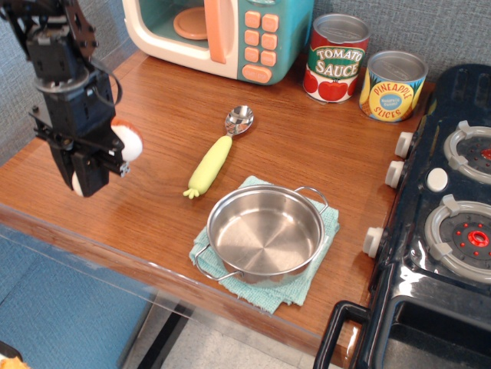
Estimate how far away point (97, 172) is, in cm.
41.3
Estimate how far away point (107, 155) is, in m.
0.39
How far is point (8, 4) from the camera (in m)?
0.29
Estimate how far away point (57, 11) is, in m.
0.31
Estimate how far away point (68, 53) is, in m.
0.34
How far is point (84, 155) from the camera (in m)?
0.38
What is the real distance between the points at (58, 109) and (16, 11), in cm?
7.9
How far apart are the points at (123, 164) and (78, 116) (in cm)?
5.1
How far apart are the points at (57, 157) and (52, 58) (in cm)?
9.6
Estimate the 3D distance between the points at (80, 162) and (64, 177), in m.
0.04
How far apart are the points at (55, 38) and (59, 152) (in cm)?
10.3
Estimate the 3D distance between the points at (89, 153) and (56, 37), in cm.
9.4
